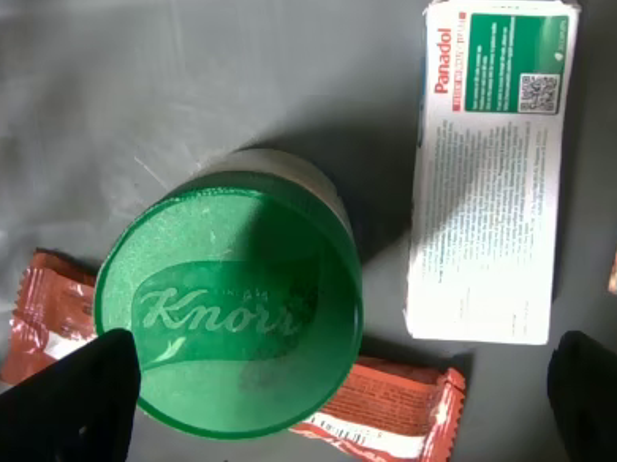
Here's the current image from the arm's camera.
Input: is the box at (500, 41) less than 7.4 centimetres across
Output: Yes
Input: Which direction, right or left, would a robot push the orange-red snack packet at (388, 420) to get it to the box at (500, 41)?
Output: Right
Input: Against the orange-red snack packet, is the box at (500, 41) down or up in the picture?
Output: Up
